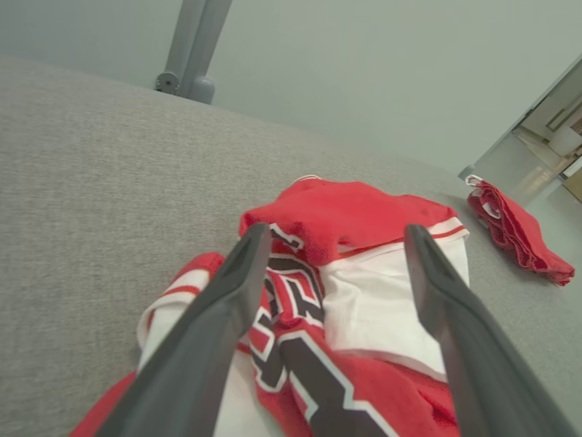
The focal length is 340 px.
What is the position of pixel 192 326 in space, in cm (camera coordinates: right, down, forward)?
(-2.1, 2.3, 7.4)

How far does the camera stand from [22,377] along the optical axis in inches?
4.85

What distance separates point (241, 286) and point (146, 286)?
9.8cm

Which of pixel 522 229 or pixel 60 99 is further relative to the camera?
pixel 522 229

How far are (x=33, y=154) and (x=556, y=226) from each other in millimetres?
2479

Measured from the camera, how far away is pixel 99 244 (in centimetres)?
16.8

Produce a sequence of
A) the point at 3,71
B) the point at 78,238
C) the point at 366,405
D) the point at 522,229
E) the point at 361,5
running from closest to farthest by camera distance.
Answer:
the point at 366,405
the point at 78,238
the point at 3,71
the point at 522,229
the point at 361,5

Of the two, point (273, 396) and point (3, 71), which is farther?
point (3, 71)

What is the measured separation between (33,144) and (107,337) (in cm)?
11.7

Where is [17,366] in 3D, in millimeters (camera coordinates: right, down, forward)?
(-97, 53, 125)

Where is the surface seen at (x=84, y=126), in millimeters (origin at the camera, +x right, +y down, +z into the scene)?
(-125, -56, 214)

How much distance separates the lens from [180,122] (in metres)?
0.26

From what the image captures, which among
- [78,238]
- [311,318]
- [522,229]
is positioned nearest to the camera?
[311,318]

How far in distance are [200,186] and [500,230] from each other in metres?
0.35

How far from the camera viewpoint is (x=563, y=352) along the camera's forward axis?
30.6 cm

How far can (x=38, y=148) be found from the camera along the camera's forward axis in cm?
18.9

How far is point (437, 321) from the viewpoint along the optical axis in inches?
3.10

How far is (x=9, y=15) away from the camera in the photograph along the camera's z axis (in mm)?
454

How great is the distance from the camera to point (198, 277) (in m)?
0.13

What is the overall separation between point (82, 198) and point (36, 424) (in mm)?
104

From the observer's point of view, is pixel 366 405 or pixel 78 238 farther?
pixel 78 238

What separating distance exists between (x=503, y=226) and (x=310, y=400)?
1.177ft

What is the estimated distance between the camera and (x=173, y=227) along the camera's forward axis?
0.19 meters
